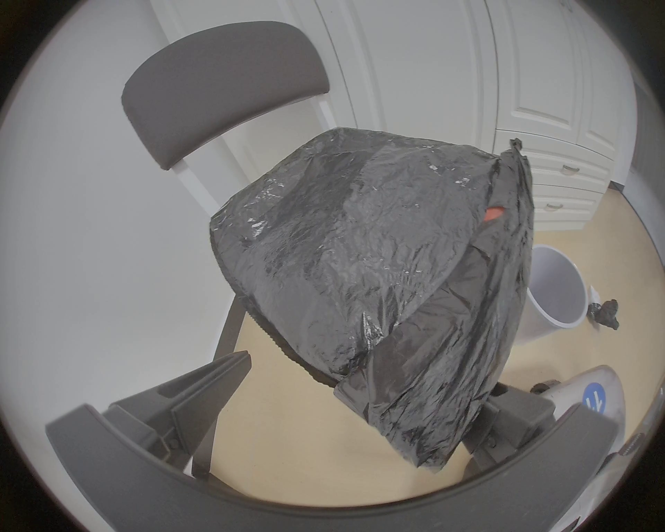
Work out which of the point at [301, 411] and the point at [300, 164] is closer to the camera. Of the point at [301, 411] and the point at [300, 164], the one in front from the camera's view is the point at [300, 164].
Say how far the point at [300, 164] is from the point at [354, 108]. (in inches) distance from the point at [300, 164] to the point at [354, 108] is roughly 10.3in
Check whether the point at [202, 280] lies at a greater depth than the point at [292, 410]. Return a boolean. true
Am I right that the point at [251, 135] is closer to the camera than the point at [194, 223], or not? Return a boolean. true
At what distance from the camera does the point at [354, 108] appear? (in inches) From the lens, the point at [354, 108] is about 14.3in away.
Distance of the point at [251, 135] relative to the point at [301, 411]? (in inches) In the real scene, the point at [301, 411] and the point at [251, 135] are separated by 34.4in, point to point.
